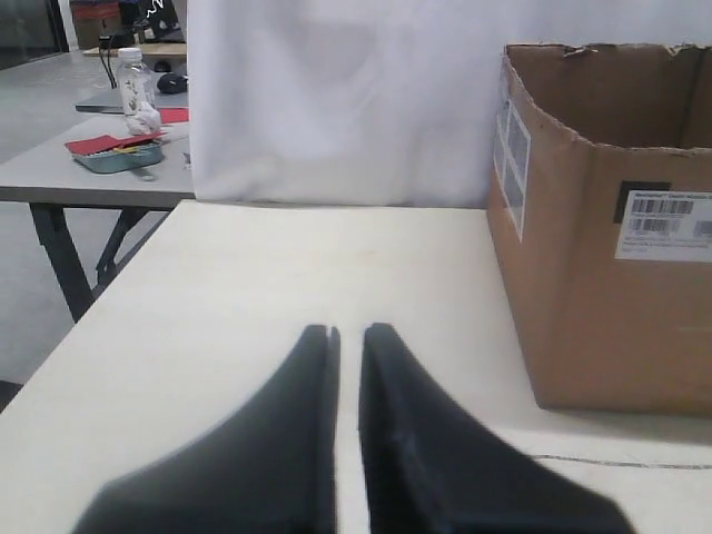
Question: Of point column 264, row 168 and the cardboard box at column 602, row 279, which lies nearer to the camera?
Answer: The cardboard box at column 602, row 279.

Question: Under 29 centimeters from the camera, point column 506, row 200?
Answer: No.

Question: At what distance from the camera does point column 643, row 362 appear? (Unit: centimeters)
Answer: ~36.1 centimeters.

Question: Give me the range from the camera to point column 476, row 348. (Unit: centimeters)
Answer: ~44.8 centimeters.

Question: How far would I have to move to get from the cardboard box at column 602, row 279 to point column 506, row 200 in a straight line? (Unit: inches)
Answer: ~7.9 inches.

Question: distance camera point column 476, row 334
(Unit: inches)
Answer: ~18.3 inches.

